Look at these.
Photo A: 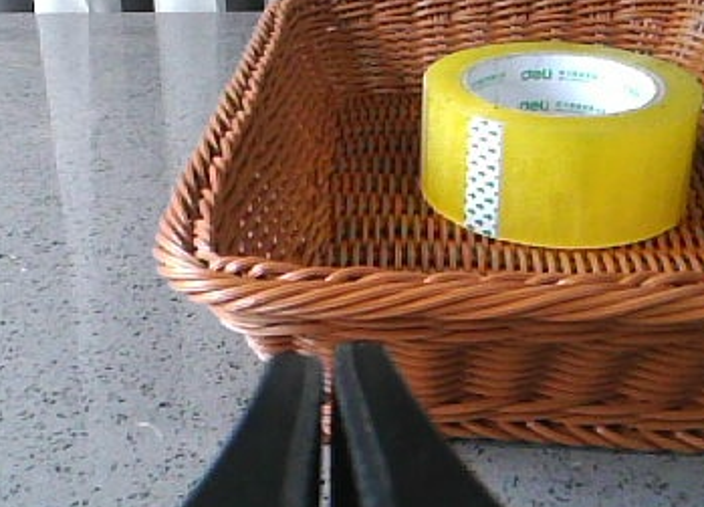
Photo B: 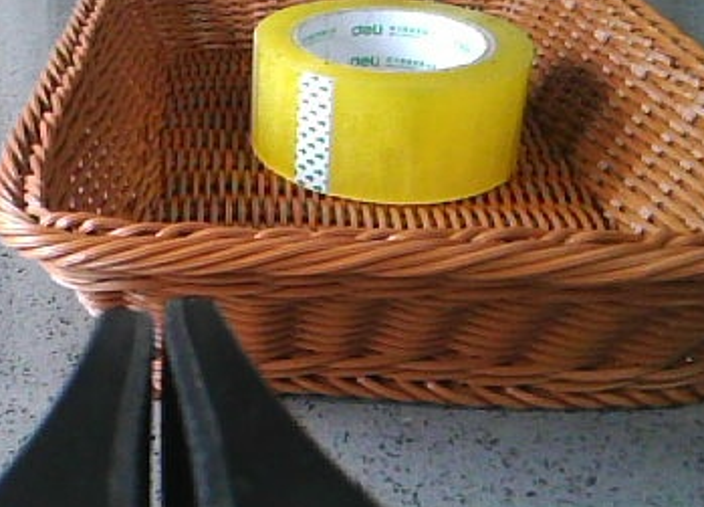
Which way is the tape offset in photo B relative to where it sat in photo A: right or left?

left

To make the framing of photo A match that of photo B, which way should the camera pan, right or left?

right

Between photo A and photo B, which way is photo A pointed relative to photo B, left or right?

left

